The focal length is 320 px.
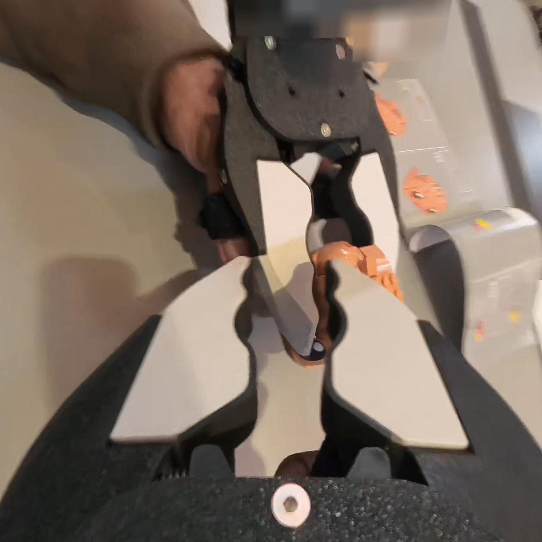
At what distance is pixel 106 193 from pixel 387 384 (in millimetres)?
218

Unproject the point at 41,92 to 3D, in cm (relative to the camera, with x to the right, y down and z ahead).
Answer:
(-15.1, -11.8, 22.9)

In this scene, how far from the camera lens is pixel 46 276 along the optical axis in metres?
0.197

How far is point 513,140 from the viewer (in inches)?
16.88

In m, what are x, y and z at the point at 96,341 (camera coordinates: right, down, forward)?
(-0.102, 0.043, 0.195)

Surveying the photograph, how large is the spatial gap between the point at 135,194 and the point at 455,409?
226mm

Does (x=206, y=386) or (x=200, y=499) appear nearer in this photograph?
(x=200, y=499)

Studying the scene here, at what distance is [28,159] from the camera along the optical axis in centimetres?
21.3

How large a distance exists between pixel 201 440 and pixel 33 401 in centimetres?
16.3

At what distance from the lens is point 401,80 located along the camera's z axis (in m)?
0.370

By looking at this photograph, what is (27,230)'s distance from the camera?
201 mm

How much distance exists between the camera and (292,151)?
148mm

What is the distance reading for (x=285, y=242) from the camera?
0.468 feet

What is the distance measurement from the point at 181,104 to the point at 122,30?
5.1cm

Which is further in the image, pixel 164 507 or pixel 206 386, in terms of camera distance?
pixel 206 386

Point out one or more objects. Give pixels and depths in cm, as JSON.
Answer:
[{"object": "brown sleeve", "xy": [75, 4], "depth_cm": 17.8}, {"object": "assembly", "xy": [368, 260], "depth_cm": 15.7}]

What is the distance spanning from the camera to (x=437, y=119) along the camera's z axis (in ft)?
1.242
